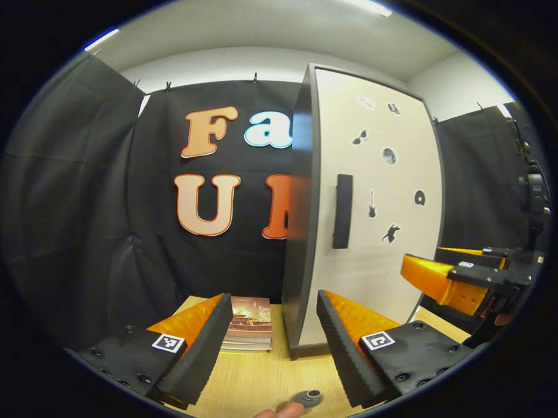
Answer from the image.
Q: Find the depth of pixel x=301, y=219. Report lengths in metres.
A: 0.416 m
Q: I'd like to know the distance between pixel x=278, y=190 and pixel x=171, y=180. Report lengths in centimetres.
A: 52.9 cm
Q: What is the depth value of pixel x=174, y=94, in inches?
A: 31.3 in
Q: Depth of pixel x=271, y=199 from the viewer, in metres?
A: 0.808 m
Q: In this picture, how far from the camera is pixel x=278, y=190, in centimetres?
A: 80.5 cm
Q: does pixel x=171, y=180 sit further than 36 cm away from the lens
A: Yes
